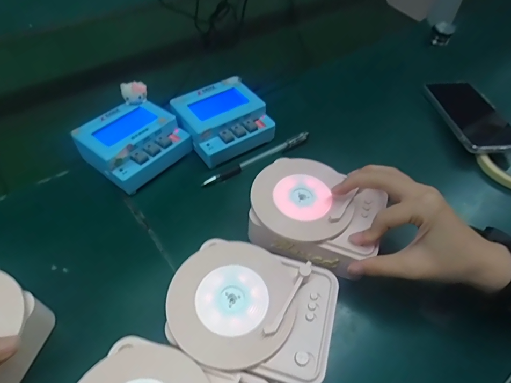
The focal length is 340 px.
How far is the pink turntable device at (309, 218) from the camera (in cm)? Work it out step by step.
Edge pixels: (250, 197), (378, 244)
Actual size across the line of sight ~ 14.0 cm
Size in the image = sqrt((378 - 250)**2 + (244 - 197)**2) = 136 px
Distance from the camera = focal length * actual size / size in the image = 340 * 14.0 / 136 = 35.0 cm
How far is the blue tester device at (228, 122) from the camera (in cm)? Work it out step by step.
Edge pixels: (192, 138), (265, 103)
Actual size across the line of sight ~ 10.6 cm
Size in the image = sqrt((265 - 192)**2 + (138 - 103)**2) = 81 px
Distance from the camera = focal length * actual size / size in the image = 340 * 10.6 / 81 = 44.5 cm
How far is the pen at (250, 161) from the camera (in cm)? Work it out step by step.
Edge pixels: (201, 186), (308, 134)
Actual size across the line of sight ~ 15.1 cm
Size in the image = sqrt((308 - 201)**2 + (186 - 134)**2) = 119 px
Distance from the camera = focal length * actual size / size in the image = 340 * 15.1 / 119 = 43.1 cm
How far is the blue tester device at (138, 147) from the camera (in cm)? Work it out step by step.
Edge pixels: (95, 168), (170, 112)
Actual size across the line of sight ~ 11.4 cm
Size in the image = sqrt((170 - 95)**2 + (168 - 112)**2) = 94 px
Distance from the camera = focal length * actual size / size in the image = 340 * 11.4 / 94 = 41.2 cm
